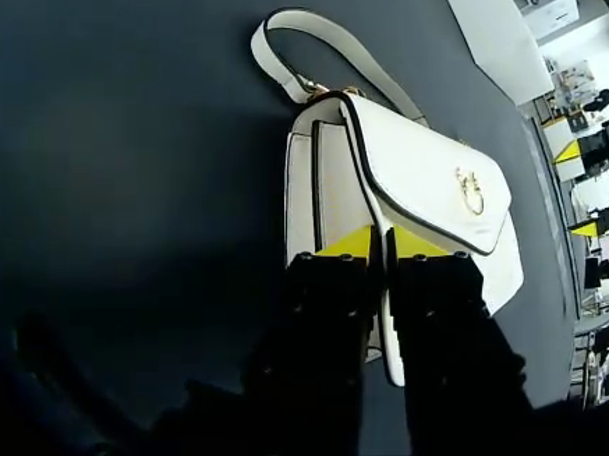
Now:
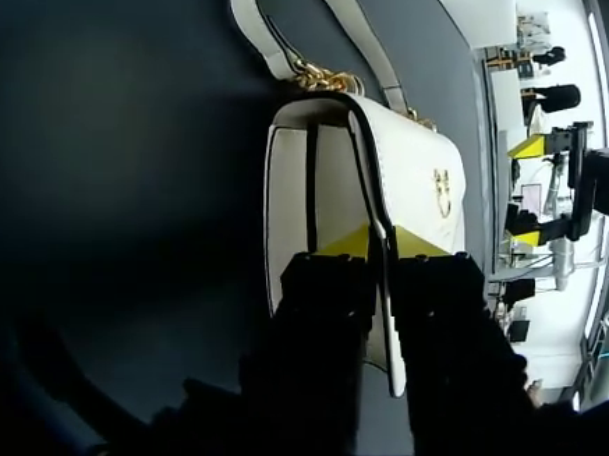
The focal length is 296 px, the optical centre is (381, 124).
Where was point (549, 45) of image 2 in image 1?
[596, 91]
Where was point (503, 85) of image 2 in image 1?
[557, 137]
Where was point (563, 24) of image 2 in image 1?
[604, 65]
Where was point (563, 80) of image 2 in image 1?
out of view
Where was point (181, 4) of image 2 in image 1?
[307, 59]
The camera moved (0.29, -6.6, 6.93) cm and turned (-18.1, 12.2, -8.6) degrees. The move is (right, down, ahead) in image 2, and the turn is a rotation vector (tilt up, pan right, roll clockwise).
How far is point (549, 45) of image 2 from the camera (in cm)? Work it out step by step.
In image 1: (596, 91)
Lens distortion: too large to triangulate
Depth by eye ≈ 495.5 cm
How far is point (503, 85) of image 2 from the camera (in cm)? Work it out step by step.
In image 1: (557, 137)
Lens distortion: too large to triangulate
Depth by eye ≈ 152.8 cm
